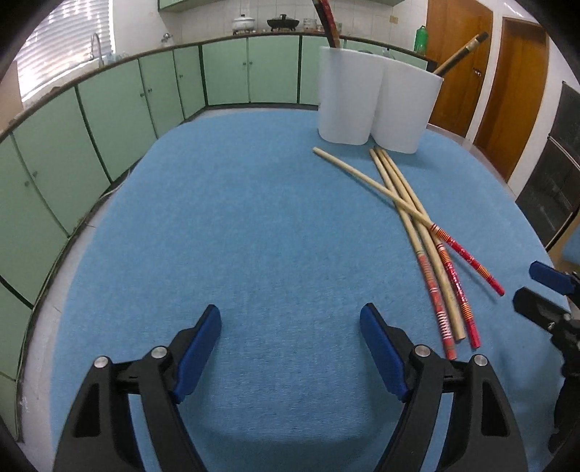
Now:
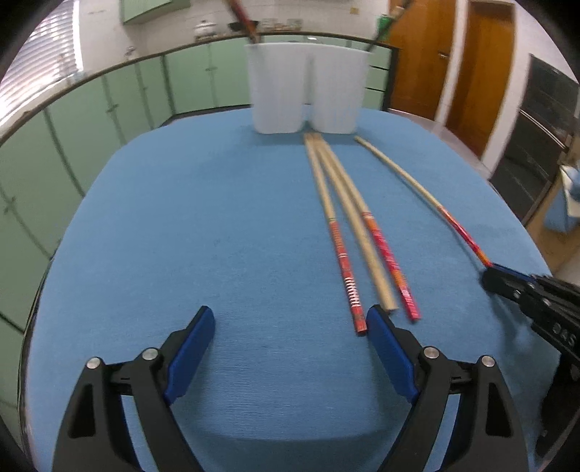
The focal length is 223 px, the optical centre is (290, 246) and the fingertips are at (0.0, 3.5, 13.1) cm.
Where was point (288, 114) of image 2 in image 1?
[357, 126]
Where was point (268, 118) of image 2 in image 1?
[336, 128]
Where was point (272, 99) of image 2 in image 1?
[343, 109]
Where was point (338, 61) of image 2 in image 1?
[412, 80]
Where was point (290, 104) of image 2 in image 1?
[361, 116]
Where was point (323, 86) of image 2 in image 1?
[393, 103]
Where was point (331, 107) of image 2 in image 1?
[398, 125]
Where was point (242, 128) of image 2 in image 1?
[306, 133]
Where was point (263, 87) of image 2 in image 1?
[336, 95]
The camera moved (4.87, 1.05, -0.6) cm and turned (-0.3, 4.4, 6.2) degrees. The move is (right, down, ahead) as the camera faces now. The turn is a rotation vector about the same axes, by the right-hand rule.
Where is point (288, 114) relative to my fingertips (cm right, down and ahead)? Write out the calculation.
In image 1: (357, 126)
Lens distortion: too large to triangulate
Depth ≈ 24.1 cm
Right of the camera ≈ -0.3 cm
Down from the camera ≈ -16.3 cm
From the fingertips = (right, down, depth) - fingertips = (-0.3, -16.3, 24.1) - (0.0, 3.5, 13.1) = (-0.3, -19.8, 11.0) cm
If I closed now, would that point be between the fingertips? no
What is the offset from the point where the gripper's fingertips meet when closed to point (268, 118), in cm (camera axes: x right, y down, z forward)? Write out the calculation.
In image 1: (336, 128)
Lens distortion: too large to triangulate
Depth ≈ 24.3 cm
Right of the camera ≈ -2.6 cm
Down from the camera ≈ -15.8 cm
From the fingertips = (right, down, depth) - fingertips = (-2.6, -15.8, 24.3) - (0.0, 3.5, 13.1) = (-2.6, -19.3, 11.2) cm
If I closed now, would that point be between the fingertips? no
